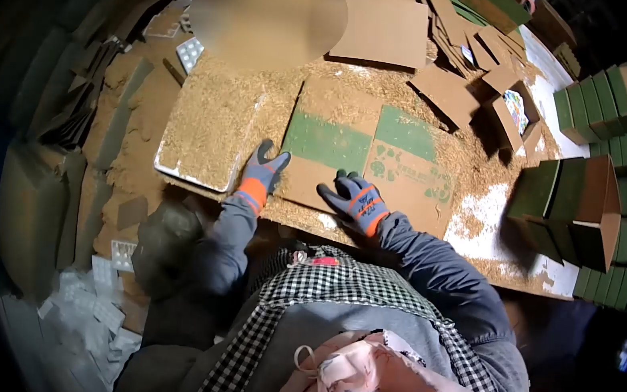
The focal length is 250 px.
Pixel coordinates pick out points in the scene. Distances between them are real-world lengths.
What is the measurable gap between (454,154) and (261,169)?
0.462 metres

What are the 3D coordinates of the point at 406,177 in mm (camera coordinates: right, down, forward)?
(211, -40, 528)

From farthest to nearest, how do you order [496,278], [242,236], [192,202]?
[192,202], [496,278], [242,236]

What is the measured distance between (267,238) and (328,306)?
0.985 m

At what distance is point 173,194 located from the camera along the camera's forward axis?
46.12 inches

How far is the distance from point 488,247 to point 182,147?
0.848 metres

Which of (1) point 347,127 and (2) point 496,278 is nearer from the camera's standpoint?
(1) point 347,127

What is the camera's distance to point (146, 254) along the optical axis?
1025mm

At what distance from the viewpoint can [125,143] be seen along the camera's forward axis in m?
1.084

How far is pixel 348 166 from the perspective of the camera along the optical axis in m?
0.512

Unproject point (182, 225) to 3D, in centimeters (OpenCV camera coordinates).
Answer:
(-62.9, 14.4, 105.9)

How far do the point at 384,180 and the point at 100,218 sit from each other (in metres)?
1.520

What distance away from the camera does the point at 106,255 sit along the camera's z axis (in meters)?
1.036

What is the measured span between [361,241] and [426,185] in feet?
0.660

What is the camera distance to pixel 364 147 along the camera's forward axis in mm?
516

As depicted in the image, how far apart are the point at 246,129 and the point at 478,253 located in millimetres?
701

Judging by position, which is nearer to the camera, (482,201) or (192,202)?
(482,201)

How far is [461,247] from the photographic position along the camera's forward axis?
575 mm

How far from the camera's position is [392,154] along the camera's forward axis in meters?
0.524

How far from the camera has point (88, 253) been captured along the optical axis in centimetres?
96.8

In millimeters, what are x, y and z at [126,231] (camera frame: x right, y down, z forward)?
(-1061, 210, 1091)

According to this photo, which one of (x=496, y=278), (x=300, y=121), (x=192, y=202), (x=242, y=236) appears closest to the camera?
(x=242, y=236)

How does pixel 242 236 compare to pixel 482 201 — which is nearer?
pixel 242 236
